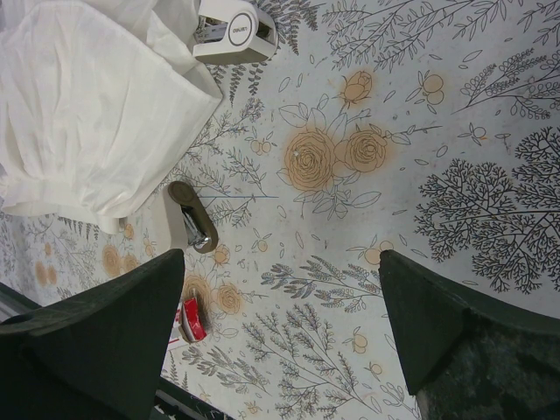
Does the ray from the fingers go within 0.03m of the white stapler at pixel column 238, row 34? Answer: no
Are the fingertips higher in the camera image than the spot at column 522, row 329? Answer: Yes.
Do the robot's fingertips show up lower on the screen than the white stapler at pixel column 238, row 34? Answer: Yes.
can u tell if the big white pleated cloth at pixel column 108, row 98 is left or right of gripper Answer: In this image, the big white pleated cloth at pixel column 108, row 98 sits on the gripper's left.
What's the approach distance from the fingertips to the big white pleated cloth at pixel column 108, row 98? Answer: The fingertips would come level with the big white pleated cloth at pixel column 108, row 98 after a forward move of 0.188m.
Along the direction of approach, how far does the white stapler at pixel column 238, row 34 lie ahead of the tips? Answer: In the pointing direction, the distance still to close between the jaws and the white stapler at pixel column 238, row 34 is 0.154m.
